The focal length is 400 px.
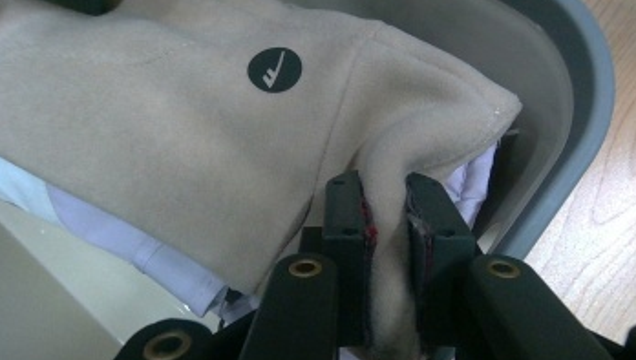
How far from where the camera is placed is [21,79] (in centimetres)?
17.3

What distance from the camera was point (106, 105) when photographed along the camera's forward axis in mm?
165

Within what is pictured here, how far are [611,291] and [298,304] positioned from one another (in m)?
0.154

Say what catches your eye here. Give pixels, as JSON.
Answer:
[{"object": "grey tray", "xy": [587, 75]}, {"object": "beige fleece glove", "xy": [183, 92]}]

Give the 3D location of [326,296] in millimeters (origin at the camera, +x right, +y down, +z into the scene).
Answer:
(1, 19, 65)

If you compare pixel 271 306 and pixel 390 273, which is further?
pixel 390 273

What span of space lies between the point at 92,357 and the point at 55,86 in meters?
0.120

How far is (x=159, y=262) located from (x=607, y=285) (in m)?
0.175

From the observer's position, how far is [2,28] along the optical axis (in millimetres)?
183

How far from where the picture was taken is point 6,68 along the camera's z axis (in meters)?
0.176

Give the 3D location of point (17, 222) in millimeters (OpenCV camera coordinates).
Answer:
(-153, 22, 210)

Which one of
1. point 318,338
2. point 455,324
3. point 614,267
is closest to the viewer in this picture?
point 318,338

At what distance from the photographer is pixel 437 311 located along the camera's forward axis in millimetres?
79

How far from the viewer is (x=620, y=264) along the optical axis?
15.5cm

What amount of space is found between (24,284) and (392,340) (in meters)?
0.197

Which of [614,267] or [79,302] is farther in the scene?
[79,302]

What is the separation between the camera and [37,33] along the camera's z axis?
0.182m

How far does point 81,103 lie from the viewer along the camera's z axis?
0.166 metres
